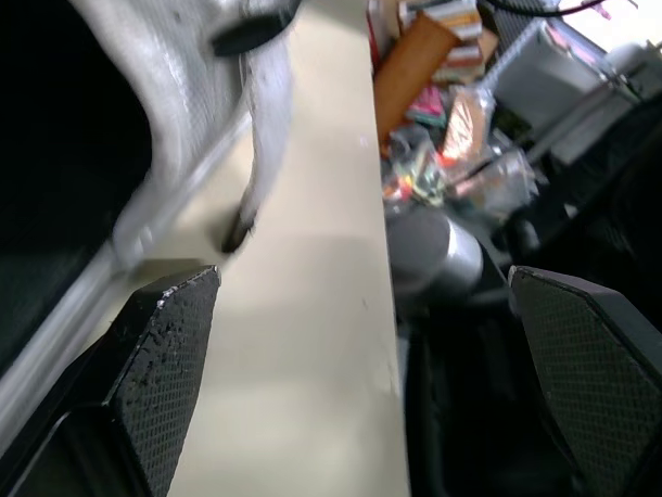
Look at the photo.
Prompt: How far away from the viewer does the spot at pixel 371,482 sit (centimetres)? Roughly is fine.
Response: Approx. 10 centimetres.

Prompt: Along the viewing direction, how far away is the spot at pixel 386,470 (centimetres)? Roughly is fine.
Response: Approx. 11 centimetres.

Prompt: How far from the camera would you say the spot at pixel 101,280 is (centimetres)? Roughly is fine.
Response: Approx. 9 centimetres.

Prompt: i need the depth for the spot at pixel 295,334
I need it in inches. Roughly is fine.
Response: Approx. 5 inches.

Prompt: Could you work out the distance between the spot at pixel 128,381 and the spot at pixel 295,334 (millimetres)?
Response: Approx. 60 millimetres.

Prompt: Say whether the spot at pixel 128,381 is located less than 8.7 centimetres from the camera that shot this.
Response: Yes.

